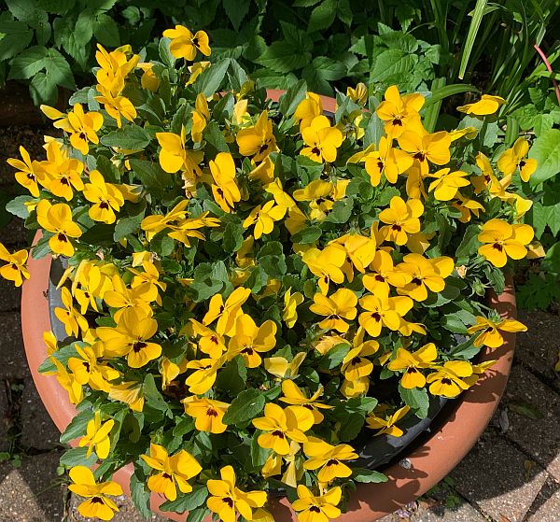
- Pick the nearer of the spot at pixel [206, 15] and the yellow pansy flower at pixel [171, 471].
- The yellow pansy flower at pixel [171, 471].
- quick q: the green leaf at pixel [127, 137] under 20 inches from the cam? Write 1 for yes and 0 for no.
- 0
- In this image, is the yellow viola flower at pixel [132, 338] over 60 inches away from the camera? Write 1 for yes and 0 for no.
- 0
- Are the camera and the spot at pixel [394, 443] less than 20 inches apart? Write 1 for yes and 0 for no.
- 0
